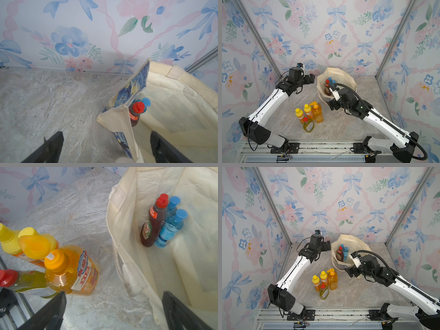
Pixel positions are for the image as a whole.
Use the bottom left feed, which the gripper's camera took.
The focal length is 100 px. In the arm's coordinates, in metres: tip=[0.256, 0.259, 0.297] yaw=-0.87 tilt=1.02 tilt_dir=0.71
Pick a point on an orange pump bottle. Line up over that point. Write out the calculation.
Orange pump bottle: pixel (71, 270)
Spot straight below the gripper: (118, 303)
Error right in the image ≈ -0.088 m
Error up in the image ≈ 0.046 m
Image right, in the arm's axes = (cos(yaw), sin(yaw)) = (cos(-0.87), sin(-0.87)) = (0.645, -0.764)
Image up, in the arm's axes = (-sin(yaw), cos(yaw)) = (0.764, 0.645)
Move = error right · image right + error up · image up = -0.088 · (0.645, -0.764) + 0.046 · (0.764, 0.645) = (-0.022, 0.097) m
New position = tip + move = (0.256, 0.259) + (-0.022, 0.097) = (0.234, 0.356) m
Length of the move = √((-0.022)² + 0.097²) = 0.099 m
Lined up already (within 0.02 m)? 0.099 ≥ 0.02, so no
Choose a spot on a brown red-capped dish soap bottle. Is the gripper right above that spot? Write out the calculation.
Brown red-capped dish soap bottle: pixel (152, 226)
Spot straight below the gripper: (118, 303)
Error right in the image ≈ 0.109 m
Error up in the image ≈ 0.196 m
Image right, in the arm's axes = (cos(yaw), sin(yaw)) = (cos(-0.87), sin(-0.87)) = (0.645, -0.764)
Image up, in the arm's axes = (-sin(yaw), cos(yaw)) = (0.764, 0.645)
Move = error right · image right + error up · image up = 0.109 · (0.645, -0.764) + 0.196 · (0.764, 0.645) = (0.220, 0.043) m
New position = tip + move = (0.256, 0.259) + (0.220, 0.043) = (0.476, 0.302) m
Length of the move = √(0.220² + 0.043²) = 0.224 m
Lined up (within 0.02 m)? 0.224 ≥ 0.02, so no
